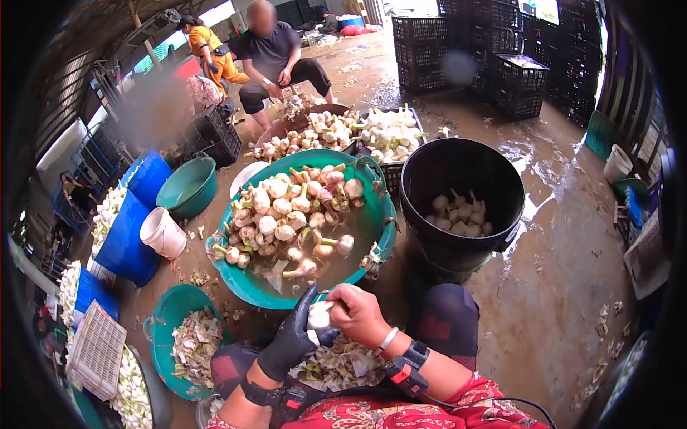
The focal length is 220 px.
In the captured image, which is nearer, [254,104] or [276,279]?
[276,279]

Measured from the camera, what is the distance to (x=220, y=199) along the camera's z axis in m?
1.34

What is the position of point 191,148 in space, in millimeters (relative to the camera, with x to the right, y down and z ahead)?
(-1210, -471, 1424)

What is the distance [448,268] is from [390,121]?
27.19 inches

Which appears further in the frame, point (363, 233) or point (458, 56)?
point (458, 56)

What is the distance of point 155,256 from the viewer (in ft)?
3.29

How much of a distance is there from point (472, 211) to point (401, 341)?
1.844 ft

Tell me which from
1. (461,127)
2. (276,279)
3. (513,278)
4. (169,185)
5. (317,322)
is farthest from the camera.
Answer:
(169,185)

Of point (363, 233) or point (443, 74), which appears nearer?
point (363, 233)

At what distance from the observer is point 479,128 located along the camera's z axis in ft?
3.89

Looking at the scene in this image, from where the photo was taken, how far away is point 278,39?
1.23m

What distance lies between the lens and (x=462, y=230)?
2.168 feet

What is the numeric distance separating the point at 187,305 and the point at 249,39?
1.80 m

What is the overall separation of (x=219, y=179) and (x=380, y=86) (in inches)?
61.79

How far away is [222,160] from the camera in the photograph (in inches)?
58.96

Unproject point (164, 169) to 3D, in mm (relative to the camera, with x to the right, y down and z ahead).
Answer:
(-1531, -326, 1418)

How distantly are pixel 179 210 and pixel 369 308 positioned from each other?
144.1 centimetres

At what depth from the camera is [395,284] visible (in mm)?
766

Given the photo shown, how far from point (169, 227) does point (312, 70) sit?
1395mm

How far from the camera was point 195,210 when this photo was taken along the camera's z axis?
4.205 ft

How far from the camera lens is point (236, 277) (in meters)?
0.55

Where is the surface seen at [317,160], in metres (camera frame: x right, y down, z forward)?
(-0.081, -0.155, 0.730)

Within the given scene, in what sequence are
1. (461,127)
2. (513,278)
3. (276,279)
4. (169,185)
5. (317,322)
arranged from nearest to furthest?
(317,322) → (276,279) → (513,278) → (461,127) → (169,185)
